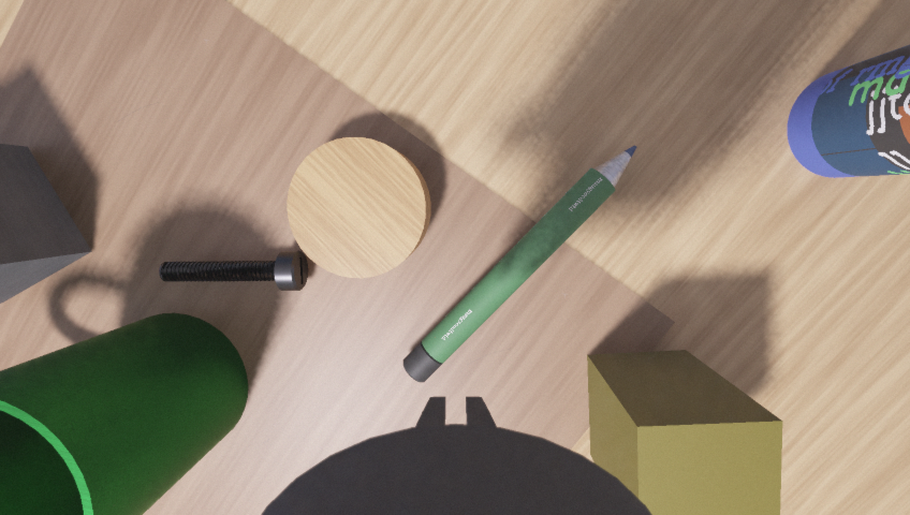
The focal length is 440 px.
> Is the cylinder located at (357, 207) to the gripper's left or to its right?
left
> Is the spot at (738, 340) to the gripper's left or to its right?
right
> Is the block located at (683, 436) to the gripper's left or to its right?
right
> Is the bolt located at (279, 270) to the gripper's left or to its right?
left
